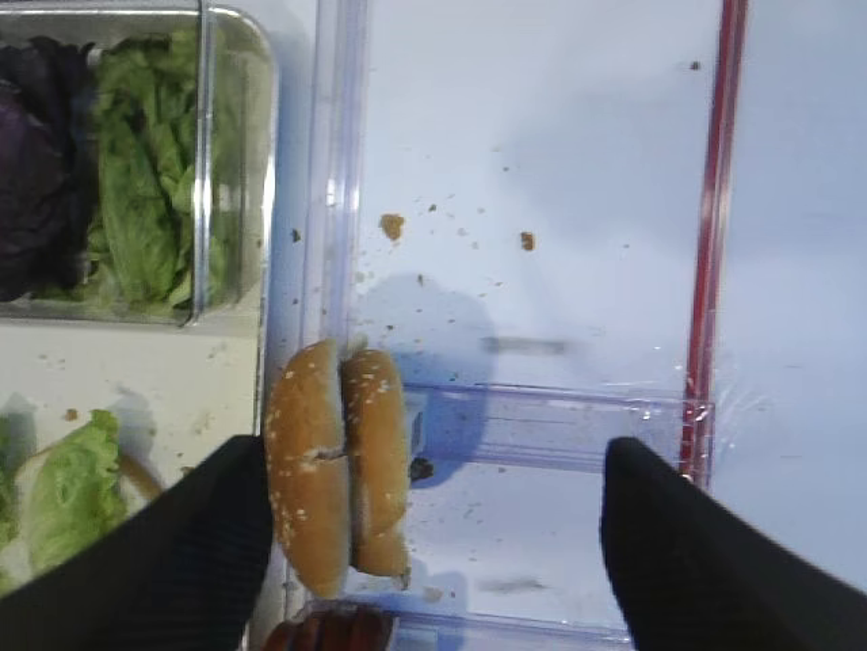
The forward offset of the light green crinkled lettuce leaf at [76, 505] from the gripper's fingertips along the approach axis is 144 millimetres.
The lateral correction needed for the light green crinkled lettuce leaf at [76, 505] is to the left.
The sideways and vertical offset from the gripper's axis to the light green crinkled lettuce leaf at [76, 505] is 159 millimetres left and 117 millimetres down.
